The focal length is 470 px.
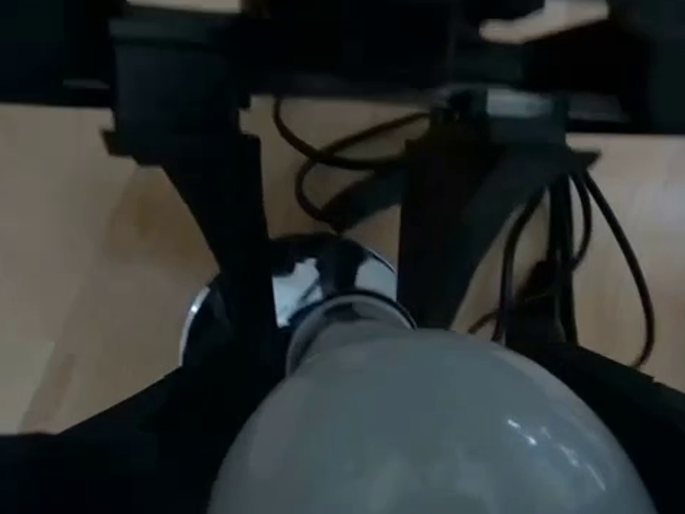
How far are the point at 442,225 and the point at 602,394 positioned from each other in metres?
0.064

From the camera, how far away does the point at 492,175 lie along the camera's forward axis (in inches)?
4.46

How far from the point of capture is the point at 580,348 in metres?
0.090

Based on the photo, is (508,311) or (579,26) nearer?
(579,26)

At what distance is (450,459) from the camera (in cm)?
6.1

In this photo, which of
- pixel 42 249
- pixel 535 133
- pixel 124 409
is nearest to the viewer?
pixel 124 409

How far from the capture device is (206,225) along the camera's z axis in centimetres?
10.7

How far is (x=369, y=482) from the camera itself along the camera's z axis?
0.198ft

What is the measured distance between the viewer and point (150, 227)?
0.607ft

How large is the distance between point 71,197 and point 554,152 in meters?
0.168

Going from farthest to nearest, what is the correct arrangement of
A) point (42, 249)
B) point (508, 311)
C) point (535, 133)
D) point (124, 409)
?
point (508, 311), point (42, 249), point (535, 133), point (124, 409)

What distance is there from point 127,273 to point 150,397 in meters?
0.125

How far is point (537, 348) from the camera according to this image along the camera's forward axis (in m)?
0.092

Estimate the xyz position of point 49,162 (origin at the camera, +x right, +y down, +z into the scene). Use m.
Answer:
(-0.112, -0.036, 0.178)

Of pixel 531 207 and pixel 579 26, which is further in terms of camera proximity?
pixel 531 207

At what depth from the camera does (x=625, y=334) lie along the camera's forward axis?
23.9cm

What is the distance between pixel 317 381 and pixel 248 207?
0.049 m

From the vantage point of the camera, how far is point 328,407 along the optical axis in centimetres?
6.6

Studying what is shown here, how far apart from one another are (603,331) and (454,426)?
0.210 m

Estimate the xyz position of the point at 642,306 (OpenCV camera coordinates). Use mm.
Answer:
(158, 26, 244)

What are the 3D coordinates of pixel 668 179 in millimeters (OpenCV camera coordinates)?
(184, -44, 261)

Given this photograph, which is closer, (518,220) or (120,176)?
(120,176)
